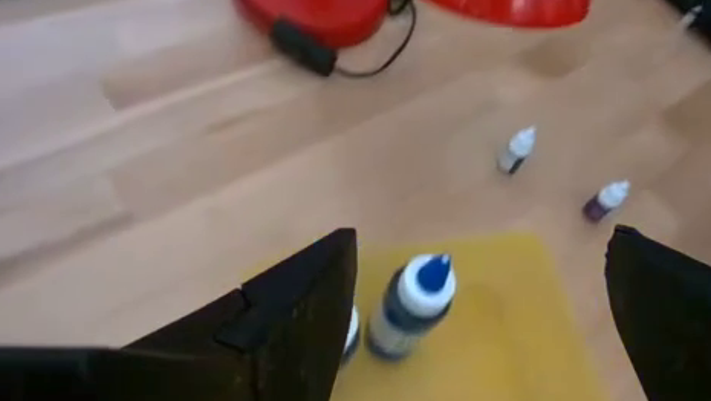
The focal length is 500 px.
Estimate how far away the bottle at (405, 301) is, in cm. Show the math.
True size ≈ 3.0 cm
Edges: (386, 291), (439, 319)
Size in the image = √((439 − 386)² + (319 − 291)²) = 60 px
Depth = focal length × true size ÷ size in the image = 500 × 3.0 ÷ 60 = 25.0 cm
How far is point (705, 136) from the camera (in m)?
0.54
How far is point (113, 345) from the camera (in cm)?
27.7
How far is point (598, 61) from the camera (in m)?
0.56
